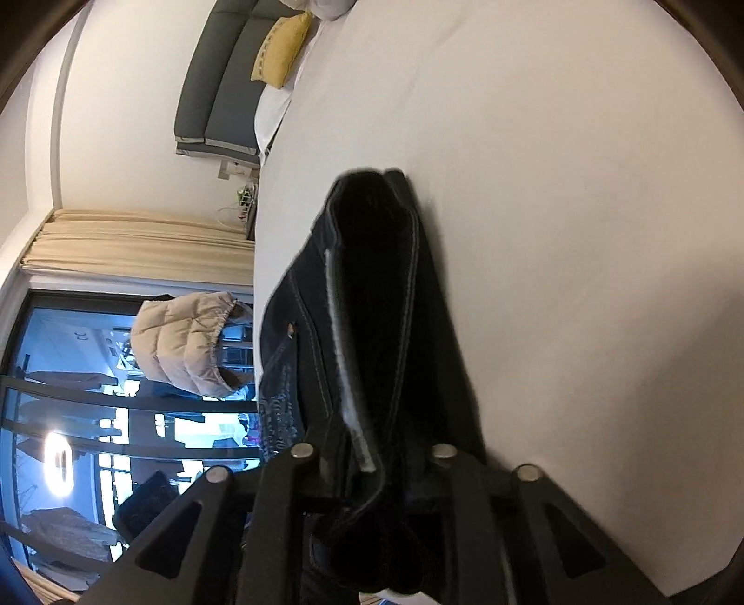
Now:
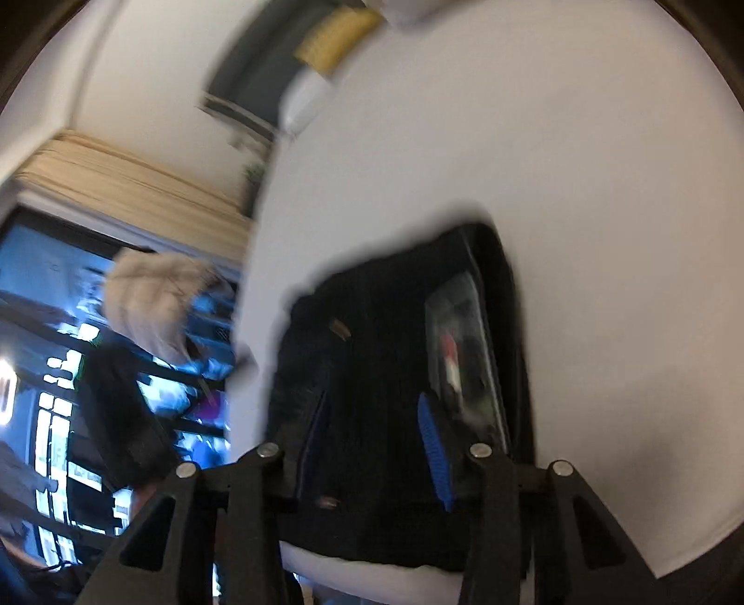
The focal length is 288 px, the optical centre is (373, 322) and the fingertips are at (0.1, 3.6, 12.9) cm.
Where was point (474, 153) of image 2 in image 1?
[389, 108]
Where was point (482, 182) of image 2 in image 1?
[397, 133]
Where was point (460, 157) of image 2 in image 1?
[378, 118]
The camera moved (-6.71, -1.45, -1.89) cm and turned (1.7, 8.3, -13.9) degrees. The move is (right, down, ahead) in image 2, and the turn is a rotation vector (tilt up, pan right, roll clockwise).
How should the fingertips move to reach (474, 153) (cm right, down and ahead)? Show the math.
In image 1: (389, 108)
Lens distortion: too large to triangulate
Estimated depth ~ 22.0 cm
Right of the camera ~ 9.4 cm
Down from the camera ~ -15.5 cm
Offset = (right, down, depth) - fingertips = (9.4, -15.5, 22.0) - (0.1, 3.6, 12.9) = (9.3, -19.1, 9.1) cm
Would the fingertips close on that exact spot? no
